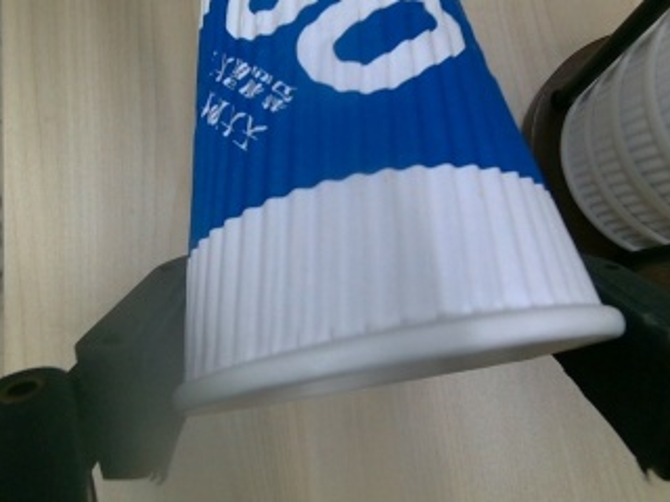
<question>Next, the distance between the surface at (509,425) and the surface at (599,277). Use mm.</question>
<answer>~106 mm</answer>
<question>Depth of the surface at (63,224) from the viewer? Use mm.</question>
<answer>~174 mm</answer>
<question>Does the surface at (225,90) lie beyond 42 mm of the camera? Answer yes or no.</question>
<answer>Yes</answer>
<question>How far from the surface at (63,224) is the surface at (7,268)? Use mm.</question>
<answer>~26 mm</answer>
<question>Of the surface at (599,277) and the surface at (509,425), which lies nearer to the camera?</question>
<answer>The surface at (599,277)</answer>
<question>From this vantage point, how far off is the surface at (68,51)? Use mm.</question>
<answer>~186 mm</answer>
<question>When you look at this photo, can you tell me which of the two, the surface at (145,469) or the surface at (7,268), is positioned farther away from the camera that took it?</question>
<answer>The surface at (7,268)</answer>
